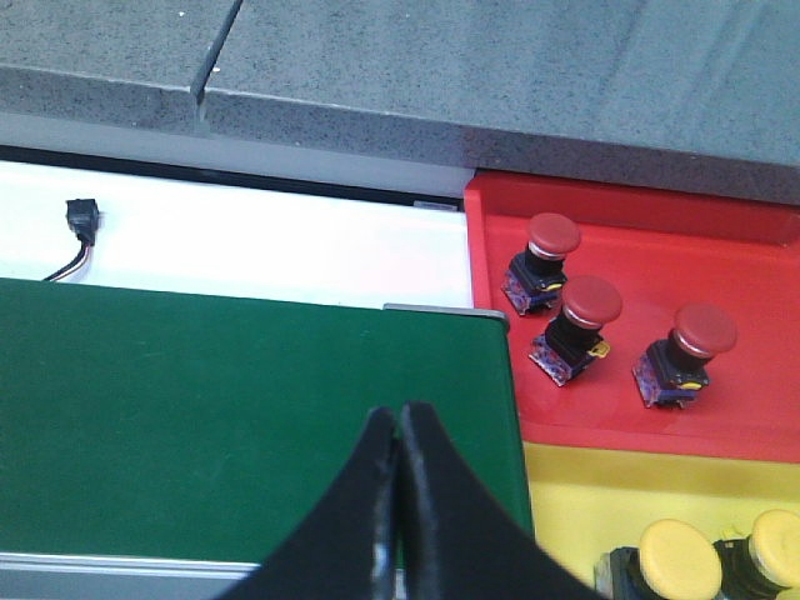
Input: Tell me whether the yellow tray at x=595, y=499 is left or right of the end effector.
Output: Pretty sure it's right.
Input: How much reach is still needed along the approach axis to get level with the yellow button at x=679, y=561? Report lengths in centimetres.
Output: 12.4 centimetres more.
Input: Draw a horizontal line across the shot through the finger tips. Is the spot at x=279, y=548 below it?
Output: Yes.
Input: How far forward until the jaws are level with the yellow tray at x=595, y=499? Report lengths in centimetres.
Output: 21.2 centimetres more.
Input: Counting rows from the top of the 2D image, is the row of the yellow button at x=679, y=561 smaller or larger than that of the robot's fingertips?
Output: The row number is larger for the yellow button at x=679, y=561.
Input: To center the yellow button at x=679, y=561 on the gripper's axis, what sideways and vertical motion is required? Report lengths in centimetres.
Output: Go 12.5 centimetres right and 14.7 centimetres down.
